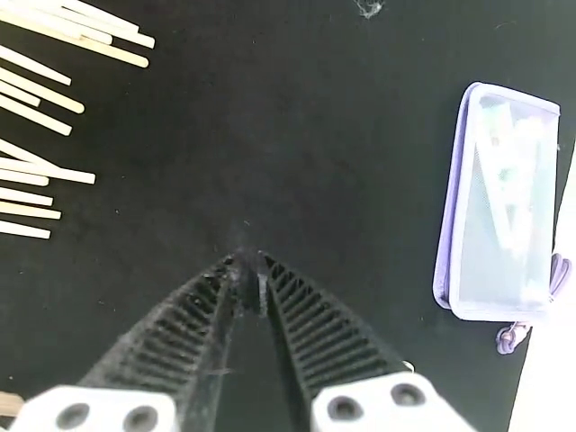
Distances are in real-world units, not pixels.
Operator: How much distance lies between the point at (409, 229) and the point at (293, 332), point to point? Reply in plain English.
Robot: About 10.5 in, straight-line.
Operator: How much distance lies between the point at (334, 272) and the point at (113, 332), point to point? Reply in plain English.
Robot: About 6.2 in, straight-line.
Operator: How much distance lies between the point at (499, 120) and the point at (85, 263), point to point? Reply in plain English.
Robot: About 14.2 in, straight-line.
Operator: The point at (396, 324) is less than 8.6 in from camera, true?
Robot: no
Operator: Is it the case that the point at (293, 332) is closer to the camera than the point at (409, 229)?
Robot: yes
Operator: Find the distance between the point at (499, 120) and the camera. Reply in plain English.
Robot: Somewhere near 14.8 in.
